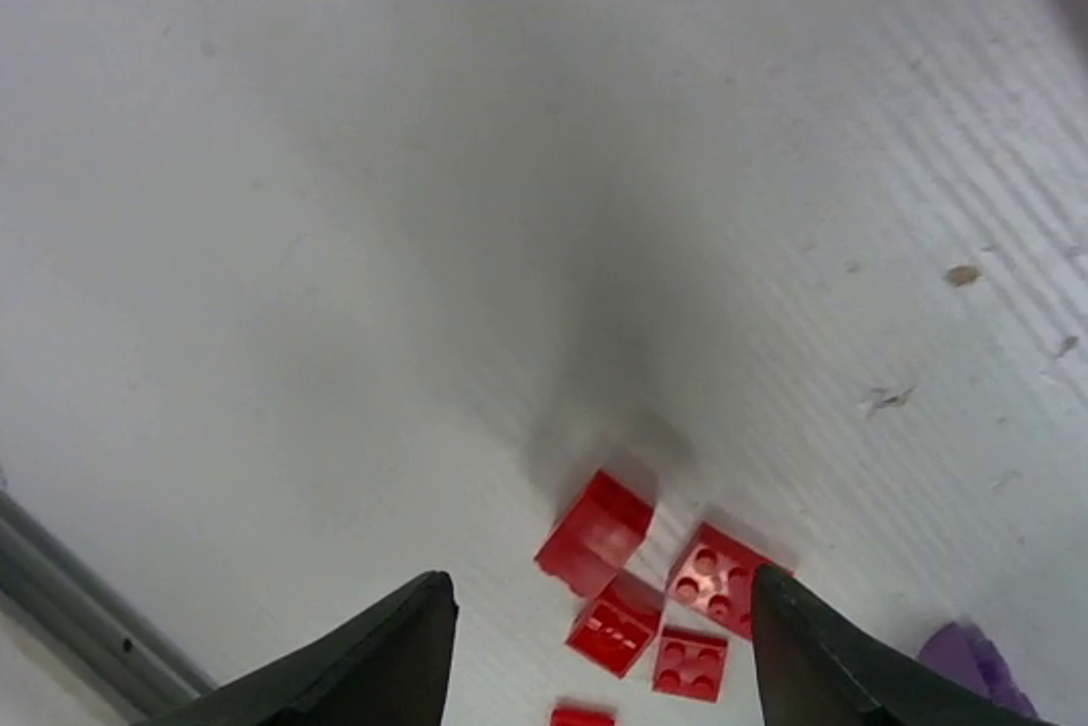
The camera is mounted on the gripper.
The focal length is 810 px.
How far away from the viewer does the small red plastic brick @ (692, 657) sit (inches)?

7.4 inches

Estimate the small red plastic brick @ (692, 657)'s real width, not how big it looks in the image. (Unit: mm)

16 millimeters

